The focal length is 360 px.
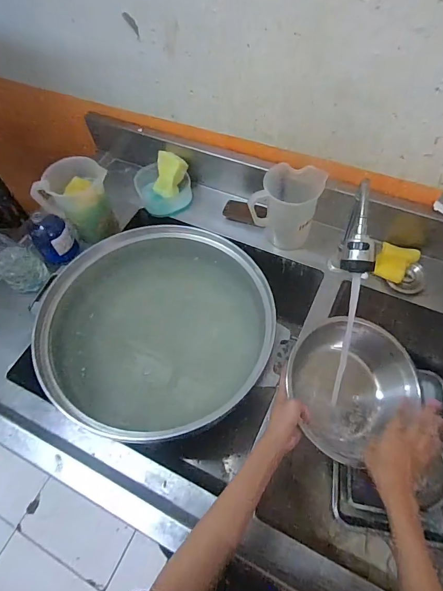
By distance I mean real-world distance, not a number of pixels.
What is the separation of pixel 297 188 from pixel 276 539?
654 millimetres

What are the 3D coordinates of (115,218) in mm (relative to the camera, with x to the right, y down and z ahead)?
(-260, -191, 884)

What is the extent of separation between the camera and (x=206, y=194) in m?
0.911

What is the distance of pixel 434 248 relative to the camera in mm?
759

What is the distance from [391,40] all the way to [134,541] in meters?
1.506

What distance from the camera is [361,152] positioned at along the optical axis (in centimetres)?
68.9

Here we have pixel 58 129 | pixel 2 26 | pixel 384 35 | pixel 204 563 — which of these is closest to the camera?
pixel 204 563

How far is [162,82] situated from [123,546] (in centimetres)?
139.8

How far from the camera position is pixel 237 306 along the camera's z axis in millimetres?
850

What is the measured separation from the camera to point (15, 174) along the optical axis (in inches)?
35.10

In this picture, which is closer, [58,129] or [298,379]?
[298,379]

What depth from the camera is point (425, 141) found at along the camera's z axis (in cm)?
62.3

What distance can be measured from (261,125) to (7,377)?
2.380 ft

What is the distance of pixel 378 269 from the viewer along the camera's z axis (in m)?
0.763

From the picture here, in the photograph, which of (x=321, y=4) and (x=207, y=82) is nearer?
(x=321, y=4)

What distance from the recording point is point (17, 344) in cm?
74.3

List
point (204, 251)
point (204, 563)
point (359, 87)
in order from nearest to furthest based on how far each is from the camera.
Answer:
1. point (204, 563)
2. point (359, 87)
3. point (204, 251)

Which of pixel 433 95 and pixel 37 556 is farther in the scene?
pixel 37 556

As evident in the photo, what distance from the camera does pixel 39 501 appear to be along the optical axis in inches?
52.44

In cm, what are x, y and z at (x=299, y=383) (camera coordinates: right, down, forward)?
(14.1, 15.7, 64.0)

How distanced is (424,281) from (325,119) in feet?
1.284

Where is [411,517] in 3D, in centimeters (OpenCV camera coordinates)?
(23.5, 27.4, 43.8)
